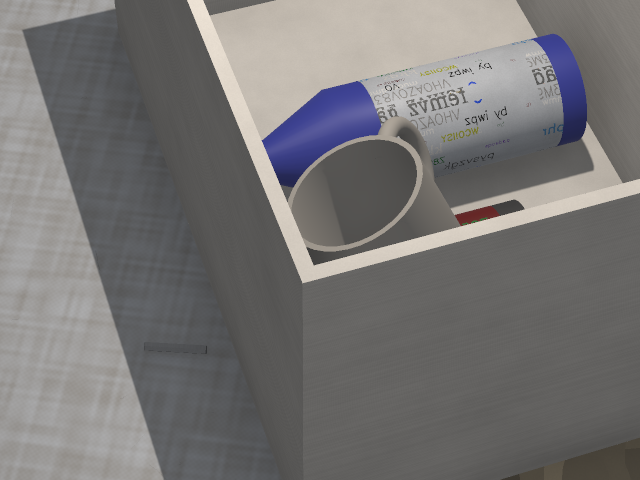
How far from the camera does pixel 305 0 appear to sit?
1.058m

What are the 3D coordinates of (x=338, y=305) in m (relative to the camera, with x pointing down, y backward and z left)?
(0.027, -0.670, -0.008)

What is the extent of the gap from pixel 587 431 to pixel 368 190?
16.8 cm

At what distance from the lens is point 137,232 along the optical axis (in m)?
0.944

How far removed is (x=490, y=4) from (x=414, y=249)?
432 mm

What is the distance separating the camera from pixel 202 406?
87.1 cm

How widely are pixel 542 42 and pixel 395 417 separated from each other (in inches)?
11.40

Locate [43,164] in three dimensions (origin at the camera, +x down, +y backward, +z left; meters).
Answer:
(-0.045, -0.975, 0.166)

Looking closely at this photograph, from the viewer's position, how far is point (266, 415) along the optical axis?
839 mm

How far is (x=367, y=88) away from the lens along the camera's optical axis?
0.922 meters

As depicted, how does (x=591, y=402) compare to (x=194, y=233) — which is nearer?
(x=591, y=402)

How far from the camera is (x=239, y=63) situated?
3.355 feet

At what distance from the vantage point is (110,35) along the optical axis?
3.416 feet

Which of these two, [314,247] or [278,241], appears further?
[314,247]

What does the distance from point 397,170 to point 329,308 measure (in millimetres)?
169

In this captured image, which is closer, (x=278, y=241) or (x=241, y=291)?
(x=278, y=241)

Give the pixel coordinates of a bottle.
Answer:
(448,109)

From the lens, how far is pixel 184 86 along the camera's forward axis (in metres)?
0.824
